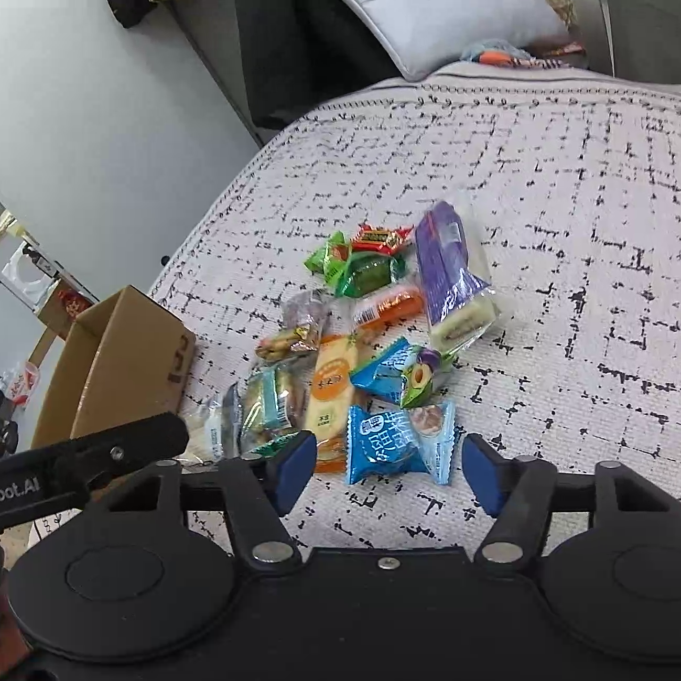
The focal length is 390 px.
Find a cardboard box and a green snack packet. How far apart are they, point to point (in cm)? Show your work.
Cardboard box: pixel (125, 357), depth ~ 28.5 cm
Green snack packet: pixel (367, 272), depth ~ 27.8 cm
Difference in the image plane ~ 22.1 cm
Depth difference = 28.5 - 27.8 = 0.7 cm
Distance = sqrt(difference in the image plane**2 + depth difference**2) = sqrt(22.1**2 + 0.7**2) = 22.1 cm
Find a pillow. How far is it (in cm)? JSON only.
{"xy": [422, 33], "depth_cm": 44.3}
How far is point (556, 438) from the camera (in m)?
0.19
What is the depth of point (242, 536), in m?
0.06
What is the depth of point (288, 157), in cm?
50.1
